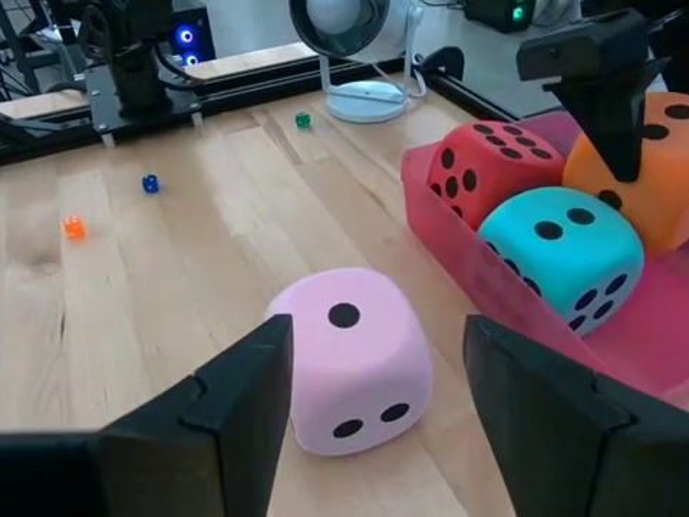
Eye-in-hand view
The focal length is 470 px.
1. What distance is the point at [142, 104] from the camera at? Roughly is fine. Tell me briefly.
Somewhere near 562 millimetres.
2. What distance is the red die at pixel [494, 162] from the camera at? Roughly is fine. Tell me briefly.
Somewhere near 302 millimetres.
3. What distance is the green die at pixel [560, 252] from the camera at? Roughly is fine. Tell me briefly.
Somewhere near 255 millimetres.
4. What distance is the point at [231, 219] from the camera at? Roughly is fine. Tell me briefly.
Somewhere near 439 millimetres.
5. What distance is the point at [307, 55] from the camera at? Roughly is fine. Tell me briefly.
Somewhere near 715 millimetres.
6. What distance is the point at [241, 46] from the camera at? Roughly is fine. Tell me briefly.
Somewhere near 2859 millimetres.
